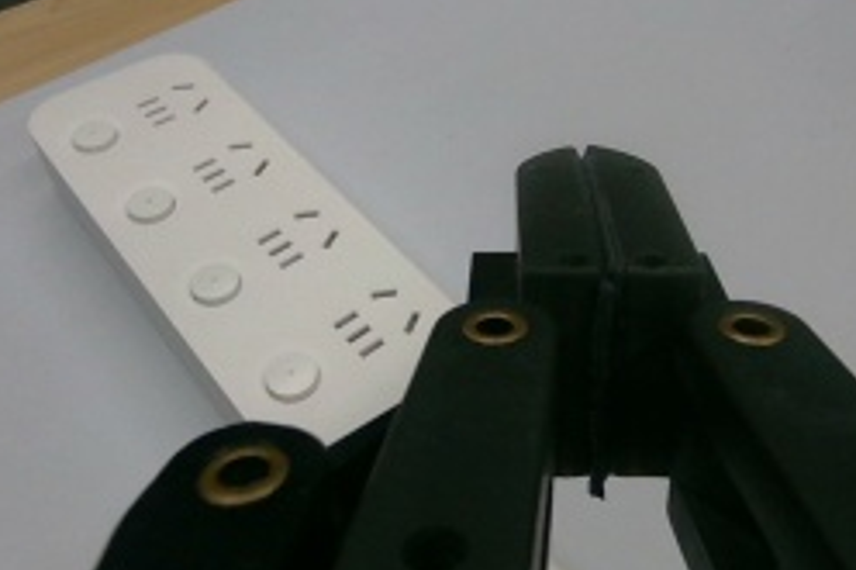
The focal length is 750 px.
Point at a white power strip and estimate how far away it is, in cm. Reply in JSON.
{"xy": [298, 305], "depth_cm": 22.2}
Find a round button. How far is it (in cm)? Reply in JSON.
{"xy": [291, 374], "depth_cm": 20.5}
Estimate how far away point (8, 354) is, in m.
0.240
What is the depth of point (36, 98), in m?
0.316
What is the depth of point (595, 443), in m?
0.089
